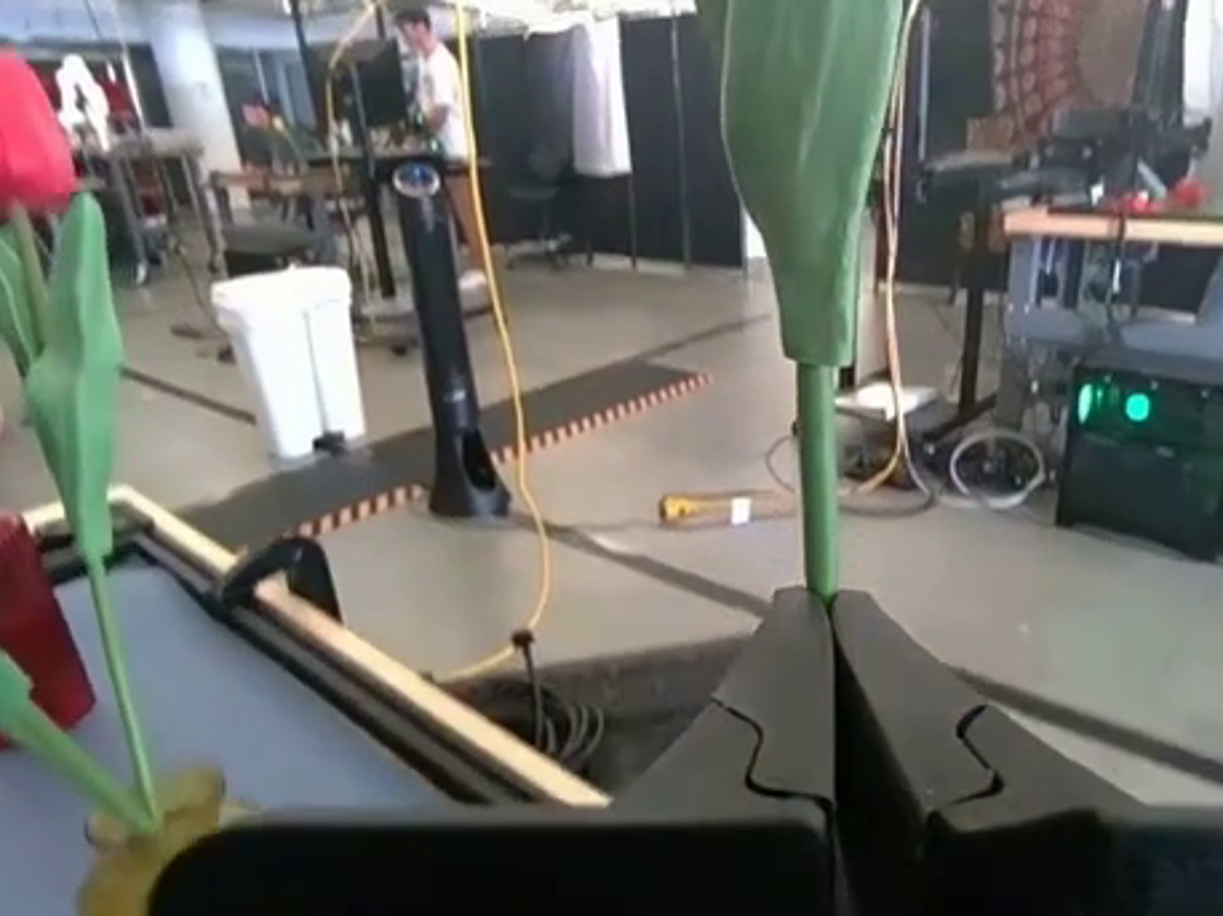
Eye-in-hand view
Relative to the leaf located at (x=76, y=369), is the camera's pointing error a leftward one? no
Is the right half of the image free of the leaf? yes
